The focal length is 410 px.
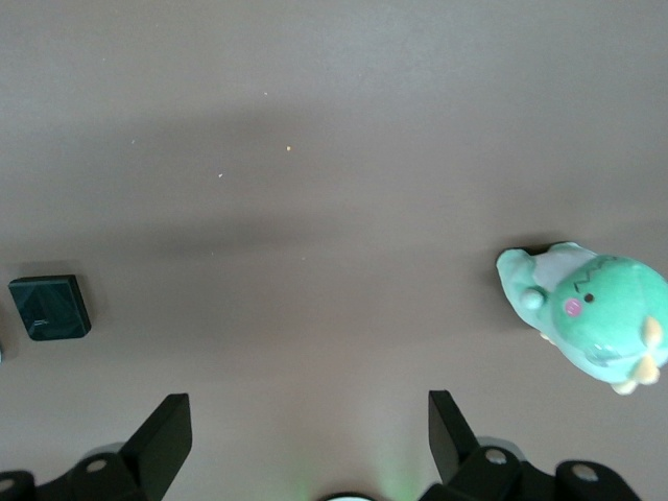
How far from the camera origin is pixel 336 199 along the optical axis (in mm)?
471

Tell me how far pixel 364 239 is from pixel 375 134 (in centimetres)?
12.4

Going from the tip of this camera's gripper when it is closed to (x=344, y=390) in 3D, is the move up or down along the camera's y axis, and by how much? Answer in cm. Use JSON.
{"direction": "down", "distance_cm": 14.0}

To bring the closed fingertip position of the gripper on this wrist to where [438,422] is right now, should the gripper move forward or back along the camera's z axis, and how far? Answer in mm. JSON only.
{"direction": "back", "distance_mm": 27}

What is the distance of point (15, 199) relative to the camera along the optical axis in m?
0.46

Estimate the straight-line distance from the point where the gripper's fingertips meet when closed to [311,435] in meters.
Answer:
0.50

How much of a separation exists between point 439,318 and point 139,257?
39.1 cm

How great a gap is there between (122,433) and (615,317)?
2.130ft

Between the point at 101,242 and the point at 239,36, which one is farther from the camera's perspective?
the point at 101,242

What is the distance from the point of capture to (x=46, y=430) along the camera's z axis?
0.59 m

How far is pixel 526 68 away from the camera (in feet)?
1.39

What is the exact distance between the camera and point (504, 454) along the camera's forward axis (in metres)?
0.10

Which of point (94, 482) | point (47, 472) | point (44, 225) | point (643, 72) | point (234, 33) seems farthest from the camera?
point (47, 472)

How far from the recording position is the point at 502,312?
0.54 metres

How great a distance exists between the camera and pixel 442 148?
45.3 cm

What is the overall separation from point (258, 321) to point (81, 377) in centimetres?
26.4

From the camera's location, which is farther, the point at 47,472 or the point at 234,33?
the point at 47,472

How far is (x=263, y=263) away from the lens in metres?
0.50

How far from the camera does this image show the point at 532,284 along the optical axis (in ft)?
1.45

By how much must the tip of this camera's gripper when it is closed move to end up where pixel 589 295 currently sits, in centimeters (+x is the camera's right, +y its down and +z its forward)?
(24.0, -2.0, 19.9)

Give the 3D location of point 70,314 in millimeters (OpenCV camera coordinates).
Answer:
(-331, 78, 498)

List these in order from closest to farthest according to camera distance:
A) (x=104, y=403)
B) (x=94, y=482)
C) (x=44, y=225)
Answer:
(x=94, y=482)
(x=44, y=225)
(x=104, y=403)

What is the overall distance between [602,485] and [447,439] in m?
0.04

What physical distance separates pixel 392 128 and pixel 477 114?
0.09 m

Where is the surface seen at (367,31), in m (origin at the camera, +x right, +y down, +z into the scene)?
(0.032, -0.223, 0.406)

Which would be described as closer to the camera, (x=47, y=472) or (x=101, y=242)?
(x=101, y=242)

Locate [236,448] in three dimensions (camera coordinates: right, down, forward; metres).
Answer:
(-0.153, 0.301, 0.615)
